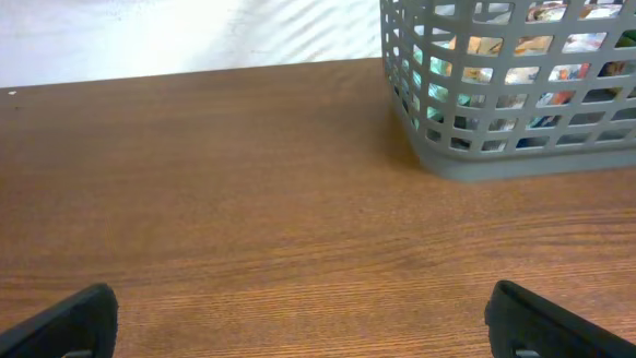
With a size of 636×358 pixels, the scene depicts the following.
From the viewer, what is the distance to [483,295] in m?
0.089

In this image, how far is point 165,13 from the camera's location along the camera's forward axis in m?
0.536

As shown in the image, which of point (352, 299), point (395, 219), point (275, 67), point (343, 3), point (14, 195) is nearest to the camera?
point (352, 299)

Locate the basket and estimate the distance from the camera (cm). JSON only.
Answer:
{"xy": [511, 160], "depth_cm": 33.3}

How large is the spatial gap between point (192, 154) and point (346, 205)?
0.196 meters

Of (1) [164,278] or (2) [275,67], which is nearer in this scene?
(1) [164,278]

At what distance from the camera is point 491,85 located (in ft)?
0.869

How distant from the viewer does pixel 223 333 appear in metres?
0.247

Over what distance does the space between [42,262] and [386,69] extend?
40.9cm

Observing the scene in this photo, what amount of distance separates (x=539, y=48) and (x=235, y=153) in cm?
30.5

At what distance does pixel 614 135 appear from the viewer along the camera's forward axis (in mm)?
319

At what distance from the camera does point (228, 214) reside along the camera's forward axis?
13.23 inches

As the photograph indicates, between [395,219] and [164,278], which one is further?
[395,219]

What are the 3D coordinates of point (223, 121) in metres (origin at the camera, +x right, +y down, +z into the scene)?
(-0.124, -0.075, 0.465)

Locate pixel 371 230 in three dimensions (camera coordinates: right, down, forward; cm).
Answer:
(4.6, 4.6, 31.2)

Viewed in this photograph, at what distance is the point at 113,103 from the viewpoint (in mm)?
522

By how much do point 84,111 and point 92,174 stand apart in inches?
6.64

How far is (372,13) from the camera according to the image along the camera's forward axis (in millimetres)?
557

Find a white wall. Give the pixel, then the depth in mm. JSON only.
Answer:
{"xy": [163, 25], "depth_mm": 546}
